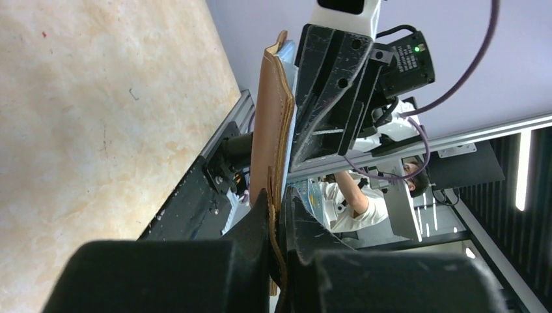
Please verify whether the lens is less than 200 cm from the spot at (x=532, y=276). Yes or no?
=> no
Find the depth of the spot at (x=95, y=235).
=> 23.8 cm
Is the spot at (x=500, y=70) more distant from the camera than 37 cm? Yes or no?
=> yes
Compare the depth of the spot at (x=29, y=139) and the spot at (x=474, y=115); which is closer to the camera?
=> the spot at (x=29, y=139)
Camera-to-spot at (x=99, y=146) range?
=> 26.4 cm
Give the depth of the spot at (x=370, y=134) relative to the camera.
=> 37.0 cm
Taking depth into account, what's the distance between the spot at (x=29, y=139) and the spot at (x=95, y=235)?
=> 9.0 cm
